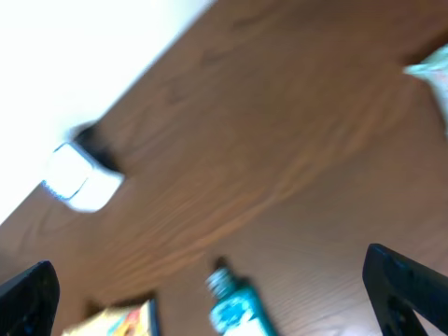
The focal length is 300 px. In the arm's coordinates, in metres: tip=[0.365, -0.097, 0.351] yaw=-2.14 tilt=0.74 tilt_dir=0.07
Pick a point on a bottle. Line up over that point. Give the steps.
Bottle: at (237, 315)
Where the gripper would land: (330, 227)
Gap right in the picture ≈ -0.127 m
Gap up in the picture ≈ -0.128 m
Picture right, in the arm's axes = (cos(yaw), sin(yaw)) = (cos(-2.14), sin(-2.14)) = (-0.539, -0.842)
Picture up, in the arm's axes = (-sin(yaw), cos(yaw)) = (0.842, -0.539)
Move = gap right · picture right + gap up · picture up = -0.127 · (-0.539, -0.842) + (-0.128) · (0.842, -0.539) = (-0.039, 0.176) m
Target = tip + move = (0.365, -0.097) + (-0.039, 0.176) = (0.326, 0.079) m
Length of the move = √((-0.039)² + 0.176²) = 0.180 m
Lined up before the move (within 0.02 m)? 0.180 ≥ 0.02, so no
